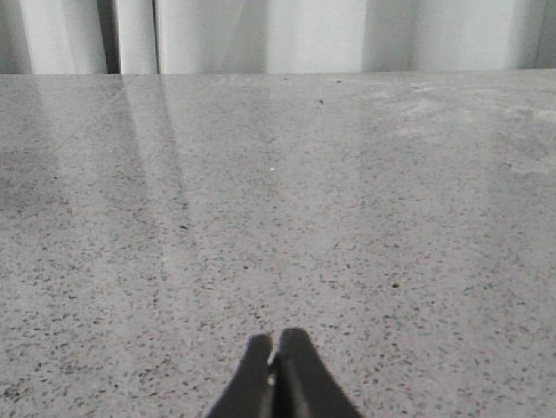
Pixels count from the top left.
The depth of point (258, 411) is 3.2 inches.
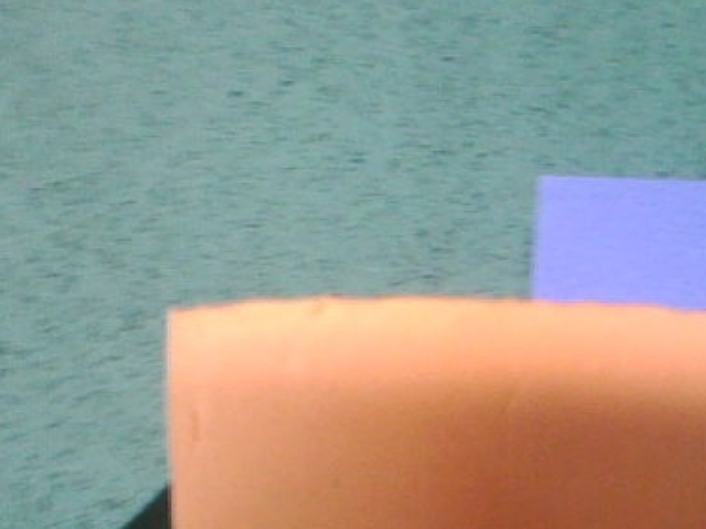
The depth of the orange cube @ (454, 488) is 3.3 inches.
